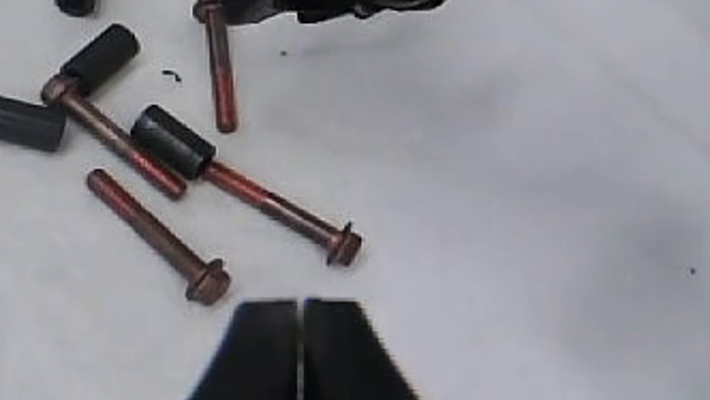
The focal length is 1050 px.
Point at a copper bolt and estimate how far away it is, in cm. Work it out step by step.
Pixel: (60, 90)
Endpoints: (47, 82), (185, 187)
Span in pixels = √((185 - 47)² + (187 - 82)²) = 173 px
Actual span ≈ 7.2 cm
Depth = focal length · actual span / span in pixels = 1050 · 7.2 / 173 = 43.7 cm
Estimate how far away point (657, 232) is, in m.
0.495
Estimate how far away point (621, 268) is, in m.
0.477
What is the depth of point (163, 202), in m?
0.436
